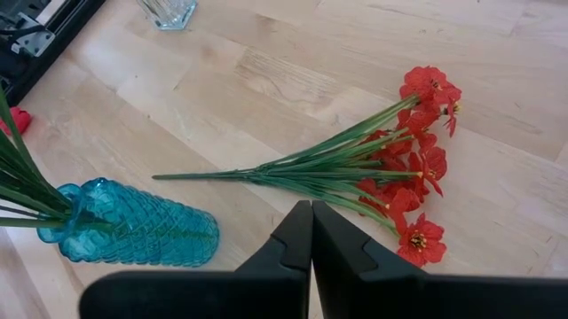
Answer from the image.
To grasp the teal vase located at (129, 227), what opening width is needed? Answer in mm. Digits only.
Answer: 53
